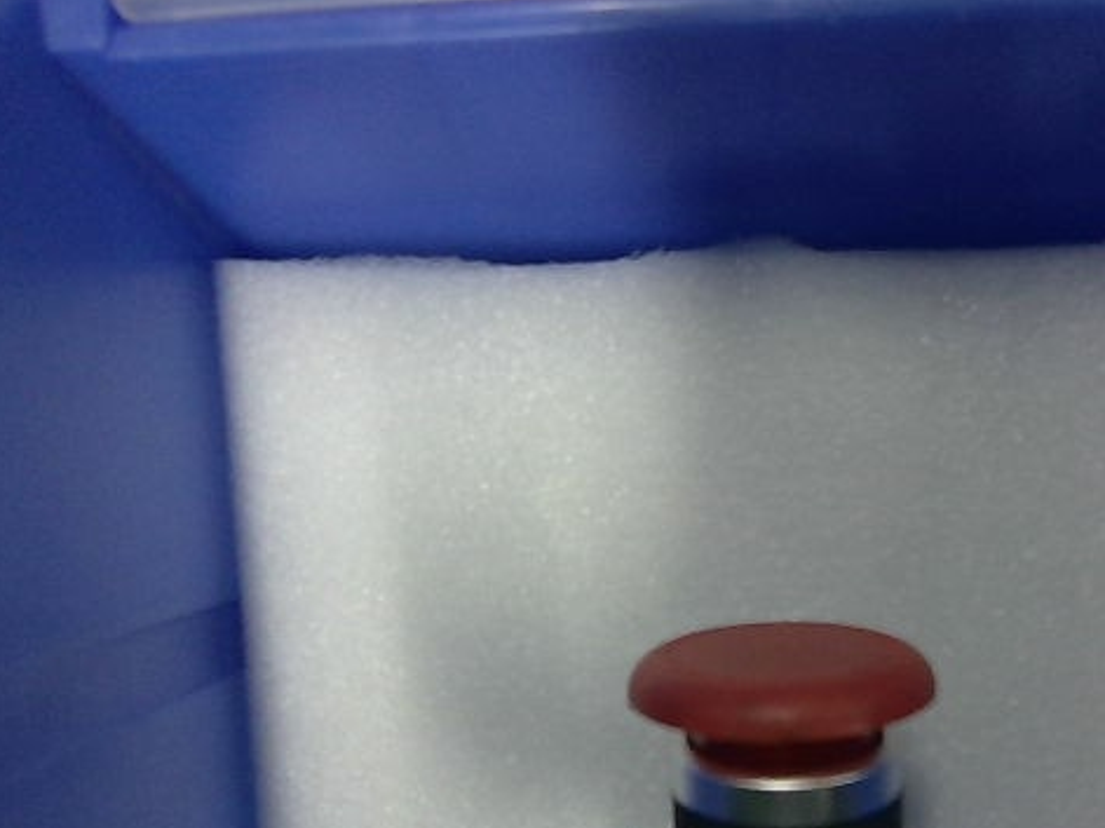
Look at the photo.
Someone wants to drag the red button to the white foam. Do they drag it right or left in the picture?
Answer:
Right.
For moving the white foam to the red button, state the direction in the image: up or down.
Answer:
Down.
